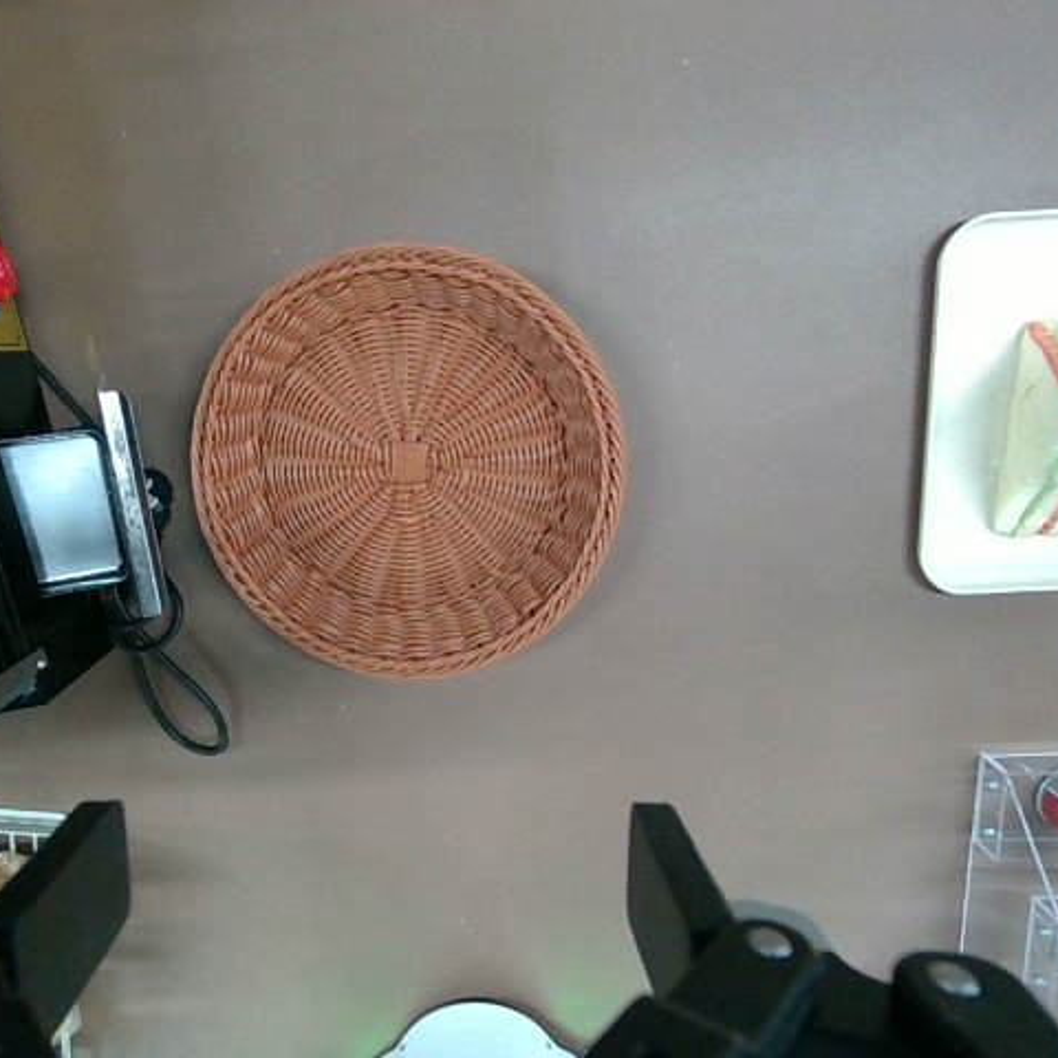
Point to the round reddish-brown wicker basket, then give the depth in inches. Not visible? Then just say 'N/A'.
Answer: [411, 461], 24.0 in
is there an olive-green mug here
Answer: No
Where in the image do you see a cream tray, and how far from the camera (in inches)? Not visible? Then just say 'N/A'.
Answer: [970, 397], 23.6 in
